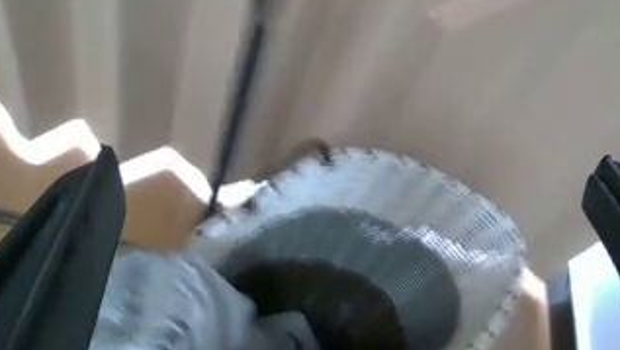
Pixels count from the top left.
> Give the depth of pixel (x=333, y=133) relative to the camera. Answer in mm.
Pixel (x=333, y=133) has a depth from the camera of 1135 mm.
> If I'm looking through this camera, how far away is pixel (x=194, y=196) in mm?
The range from the camera to pixel (x=194, y=196) is 1257 mm.
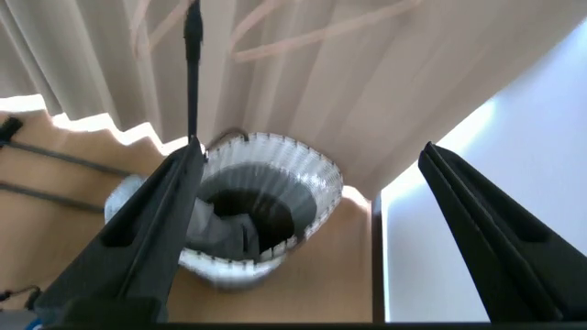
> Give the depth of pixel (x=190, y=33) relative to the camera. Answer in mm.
Pixel (x=190, y=33) has a depth from the camera of 474 mm.
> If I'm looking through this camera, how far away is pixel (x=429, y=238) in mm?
The range from the camera to pixel (x=429, y=238) is 934 mm.
